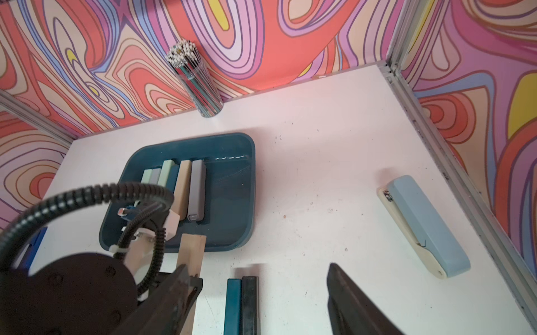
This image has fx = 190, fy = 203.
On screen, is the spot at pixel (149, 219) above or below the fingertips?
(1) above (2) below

(1)

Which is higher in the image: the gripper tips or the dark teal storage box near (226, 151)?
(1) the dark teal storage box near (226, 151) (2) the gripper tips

(1)

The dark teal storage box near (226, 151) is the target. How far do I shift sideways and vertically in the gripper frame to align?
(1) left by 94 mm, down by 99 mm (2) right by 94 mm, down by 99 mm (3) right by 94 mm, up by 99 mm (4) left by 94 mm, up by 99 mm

(1)

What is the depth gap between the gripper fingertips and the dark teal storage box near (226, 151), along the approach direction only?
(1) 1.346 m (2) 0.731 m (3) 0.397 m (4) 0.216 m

(3)

